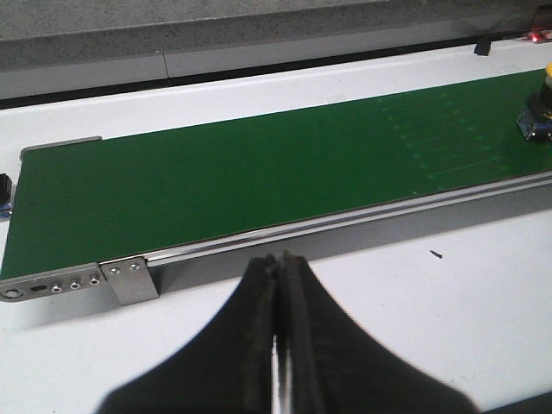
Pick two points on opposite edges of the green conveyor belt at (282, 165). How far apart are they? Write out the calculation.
Real size ≈ 49.3 cm
Edges: (13, 215), (514, 123)
Apparent size = √((514 - 13)² + (215 - 123)²) = 509 px
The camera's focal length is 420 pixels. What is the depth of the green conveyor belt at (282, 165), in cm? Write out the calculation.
Depth = focal length × real size / apparent size = 420 × 49.3 / 509 = 40.7 cm
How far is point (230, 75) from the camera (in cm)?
62.7
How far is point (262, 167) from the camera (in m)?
0.41
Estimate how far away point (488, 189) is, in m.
0.40
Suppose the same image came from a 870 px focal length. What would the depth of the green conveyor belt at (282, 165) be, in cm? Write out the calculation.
Depth = focal length × real size / apparent size = 870 × 49.3 / 509 = 84.3 cm
